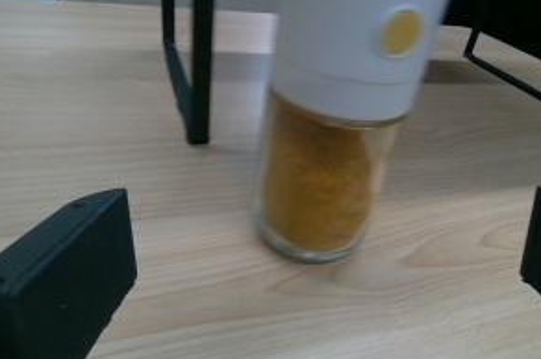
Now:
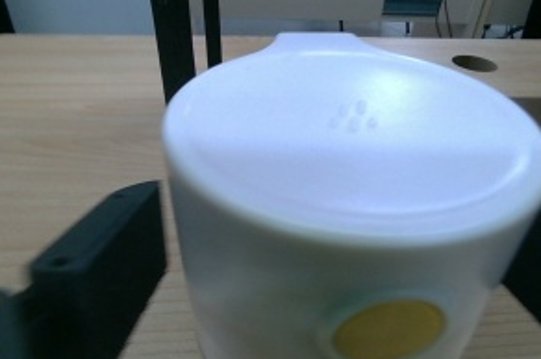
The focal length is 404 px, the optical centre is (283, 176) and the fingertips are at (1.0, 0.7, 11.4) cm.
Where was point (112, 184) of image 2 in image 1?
[106, 107]
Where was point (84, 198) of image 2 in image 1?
[84, 116]
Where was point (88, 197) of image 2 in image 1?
[87, 114]
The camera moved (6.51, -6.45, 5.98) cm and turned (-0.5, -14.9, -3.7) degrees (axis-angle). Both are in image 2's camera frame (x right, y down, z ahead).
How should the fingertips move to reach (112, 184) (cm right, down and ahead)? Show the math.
In image 1: (106, 107)
Lens distortion: small
Corrected for the turn = (106, 107) rotated by (0.5, 14.9, 3.7) degrees = (225, 101)
Disparity in x = 225 − 112 = 113 px
Pixels from centre = 225 − 283 = -58 px
Depth = (focal length × move right − pixels from centre × move ahead) ÷ disparity = (404 × 6.51 − (-58) × 5.98) ÷ 113 = (2630.04 − (-346.84)) ÷ 113 = 2976.88 ÷ 113 = 26.3 cm
Right of the camera = (x − centre x) × depth ÷ focal length = (112 − 283) × 26.3 ÷ 404 = -11.1 cm
Down from the camera = (y − centre y) × depth ÷ focal length = (184 − 176) × 26.3 ÷ 404 = 0.5 cm
From the fingertips = (right, down, depth) − fingertips = (-11.1, 0.5, 26.3) − (1.0, 0.7, 11.4) = (-12.1, -0.2, 14.9) cm
Between the fingers? no
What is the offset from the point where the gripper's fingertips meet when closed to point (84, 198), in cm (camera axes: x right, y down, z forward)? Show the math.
In image 1: (84, 116)
Lens distortion: small
Corrected for the turn = (84, 116) rotated by (0.5, 14.9, 3.7) degrees = (206, 109)
Disparity in x = 206 − 84 = 122 px
Pixels from centre = 206 − 283 = -77 px
Depth = (focal length × move right − pixels from centre × move ahead) ÷ disparity = (404 × 6.51 − (-77) × 5.98) ÷ 122 = (2630.04 − (-460.46)) ÷ 122 = 3090.5 ÷ 122 = 25.3 cm
Right of the camera = (x − centre x) × depth ÷ focal length = (84 − 283) × 25.3 ÷ 404 = -12.5 cm
Down from the camera = (y − centre y) × depth ÷ focal length = (198 − 176) × 25.3 ÷ 404 = 1.4 cm
From the fingertips = (right, down, depth) − fingertips = (-12.5, 1.4, 25.3) − (1.0, 0.7, 11.4) = (-13.5, 0.7, 13.9) cm
Between the fingers? no
